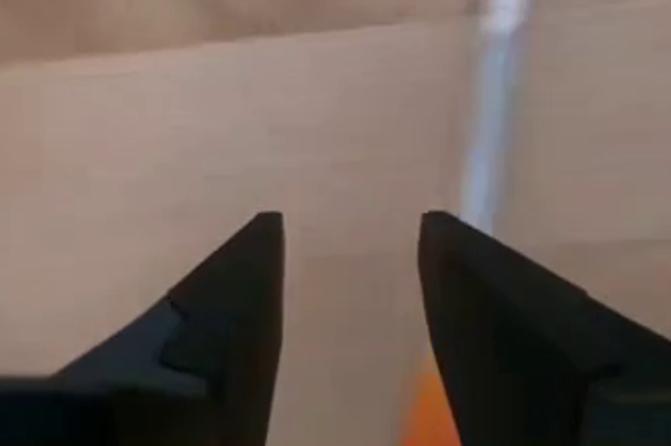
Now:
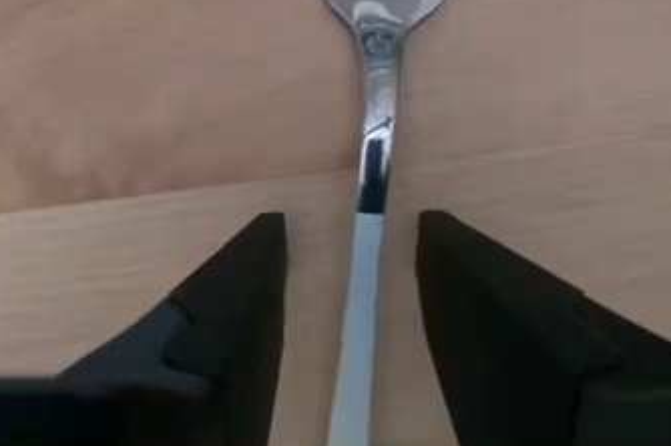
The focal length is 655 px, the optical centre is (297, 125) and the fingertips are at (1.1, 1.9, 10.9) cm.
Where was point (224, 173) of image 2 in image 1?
[361, 18]
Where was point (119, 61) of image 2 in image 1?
out of view
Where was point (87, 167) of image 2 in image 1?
[246, 10]
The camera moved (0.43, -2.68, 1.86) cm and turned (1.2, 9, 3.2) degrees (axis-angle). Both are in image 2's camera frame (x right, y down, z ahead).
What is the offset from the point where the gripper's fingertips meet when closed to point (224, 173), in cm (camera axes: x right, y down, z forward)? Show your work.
In image 1: (361, 18)
Lens distortion: small
Corrected for the turn = (361, 18) rotated by (-1.2, -9, -3.2) degrees = (252, 32)
Parallax in y = 32 - 173 = -141 px
Pixels from centre = 32 - 125 = -93 px
Depth = (focal length · move down - pixels from centre · move ahead) / parallax = (655 · (-2.68) - (-93) · 1.86) / (-141) = (-1755.4 - (-172.98)) / (-141) = -1582.42 / (-141) = 11.2 cm
Right of the camera = (x - centre x) · depth / focal length = (224 - 297) · 11.2 / 655 = -1.2 cm
Down from the camera = (y - centre y) · depth / focal length = (173 - 125) · 11.2 / 655 = 0.8 cm
From the fingertips = (right, down, depth) - fingertips = (-1.2, 0.8, 11.2) - (1.1, 1.9, 10.9) = (-2.3, -1.1, 0.3) cm
Would the fingertips close on that exact spot? maybe
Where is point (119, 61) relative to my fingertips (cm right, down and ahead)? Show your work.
In image 1: out of view, so can't triangulate
Depth ≈ 11.1 cm
Right of the camera = (x - centre x) · depth / focal length = (119 - 297) · 11.1 / 655 = -3.0 cm
Down from the camera = (y - centre y) · depth / focal length = (61 - 125) · 11.1 / 655 = -1.1 cm
From the fingertips = (right, down, depth) - fingertips = (-3.0, -1.1, 11.1) - (1.1, 1.9, 10.9) = (-4.1, -3.0, 0.2) cm
Would the fingertips close on that exact spot? no
